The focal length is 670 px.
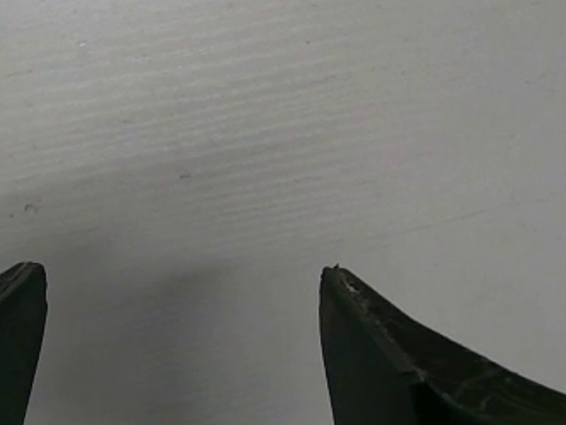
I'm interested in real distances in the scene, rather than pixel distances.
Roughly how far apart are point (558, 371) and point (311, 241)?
0.123 meters

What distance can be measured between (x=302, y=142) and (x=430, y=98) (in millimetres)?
48

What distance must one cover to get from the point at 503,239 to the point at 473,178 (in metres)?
0.029

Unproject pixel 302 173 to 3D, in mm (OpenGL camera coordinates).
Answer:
(6, 14, -241)

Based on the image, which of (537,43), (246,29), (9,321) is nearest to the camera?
(9,321)

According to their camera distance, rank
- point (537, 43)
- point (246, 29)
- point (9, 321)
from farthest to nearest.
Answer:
1. point (537, 43)
2. point (246, 29)
3. point (9, 321)

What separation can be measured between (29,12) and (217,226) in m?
0.095

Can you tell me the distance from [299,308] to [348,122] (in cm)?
7.1

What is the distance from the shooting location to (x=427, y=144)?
0.817 ft

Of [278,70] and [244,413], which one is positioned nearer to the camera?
[278,70]

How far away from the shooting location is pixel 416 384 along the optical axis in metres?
0.084

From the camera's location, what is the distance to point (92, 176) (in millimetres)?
223

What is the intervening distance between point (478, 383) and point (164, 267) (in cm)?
16.6

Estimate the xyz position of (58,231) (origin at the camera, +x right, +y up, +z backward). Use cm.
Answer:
(-7.8, -0.6, -22.5)

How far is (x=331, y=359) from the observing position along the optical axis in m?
0.138

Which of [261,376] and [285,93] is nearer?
[285,93]

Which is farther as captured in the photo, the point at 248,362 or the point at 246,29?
the point at 248,362

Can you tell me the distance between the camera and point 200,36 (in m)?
0.220

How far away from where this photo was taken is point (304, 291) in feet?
0.830

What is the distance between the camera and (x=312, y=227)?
0.247 meters

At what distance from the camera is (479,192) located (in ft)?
0.850

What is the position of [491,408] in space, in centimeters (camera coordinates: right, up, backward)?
(2.3, -2.1, -7.6)

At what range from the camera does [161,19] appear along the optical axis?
0.215 metres
